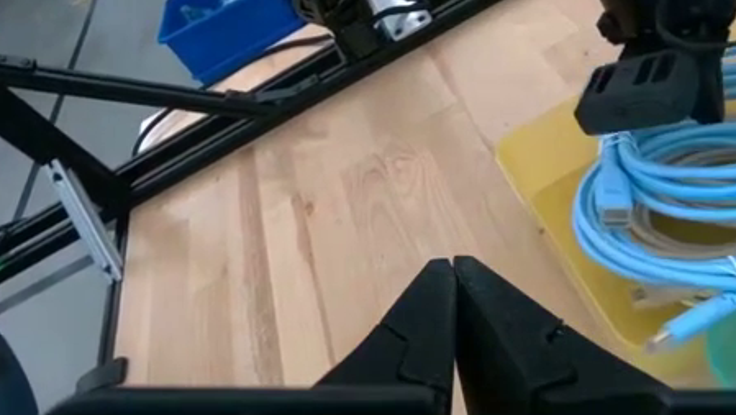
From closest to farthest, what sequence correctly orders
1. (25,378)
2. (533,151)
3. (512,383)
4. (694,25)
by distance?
(512,383)
(694,25)
(533,151)
(25,378)

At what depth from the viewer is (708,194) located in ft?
0.913

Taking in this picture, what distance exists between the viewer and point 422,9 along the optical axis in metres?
0.605

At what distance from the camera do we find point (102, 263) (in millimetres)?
614

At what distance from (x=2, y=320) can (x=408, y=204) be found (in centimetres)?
232.7

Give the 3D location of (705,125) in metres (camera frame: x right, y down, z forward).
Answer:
(0.214, -0.052, 0.321)

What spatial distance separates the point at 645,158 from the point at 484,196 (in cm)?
14.3

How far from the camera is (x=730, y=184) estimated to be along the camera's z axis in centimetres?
27.6

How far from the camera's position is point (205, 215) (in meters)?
0.607

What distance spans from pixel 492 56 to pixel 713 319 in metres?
0.367

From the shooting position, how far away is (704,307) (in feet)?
0.817

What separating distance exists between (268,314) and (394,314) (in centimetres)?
42.2

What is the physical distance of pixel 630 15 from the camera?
27.2cm

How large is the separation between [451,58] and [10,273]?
0.623 m

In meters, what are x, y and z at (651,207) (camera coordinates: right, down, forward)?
(0.165, 0.000, 0.299)

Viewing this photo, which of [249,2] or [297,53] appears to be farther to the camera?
[249,2]

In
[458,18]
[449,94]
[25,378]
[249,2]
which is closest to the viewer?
[449,94]

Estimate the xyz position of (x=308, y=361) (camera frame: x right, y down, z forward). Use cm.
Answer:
(-4.7, 12.3, 43.3)

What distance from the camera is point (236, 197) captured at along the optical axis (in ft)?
1.975

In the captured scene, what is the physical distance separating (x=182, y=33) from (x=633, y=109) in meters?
2.183

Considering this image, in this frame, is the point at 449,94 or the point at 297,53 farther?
the point at 297,53

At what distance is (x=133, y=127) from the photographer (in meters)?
2.737

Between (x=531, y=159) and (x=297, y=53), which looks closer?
(x=531, y=159)
